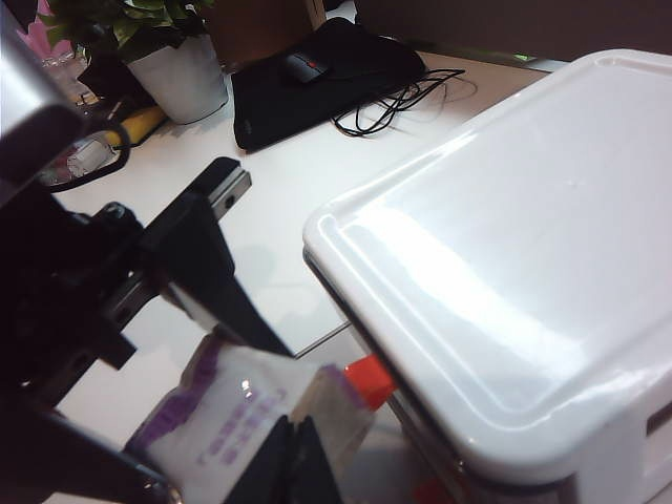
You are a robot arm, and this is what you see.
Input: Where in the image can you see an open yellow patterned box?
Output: no open yellow patterned box in this image
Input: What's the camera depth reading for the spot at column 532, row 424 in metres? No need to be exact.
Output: about 0.11 metres
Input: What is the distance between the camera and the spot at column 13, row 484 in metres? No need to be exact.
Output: about 0.13 metres
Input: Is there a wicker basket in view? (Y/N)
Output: N
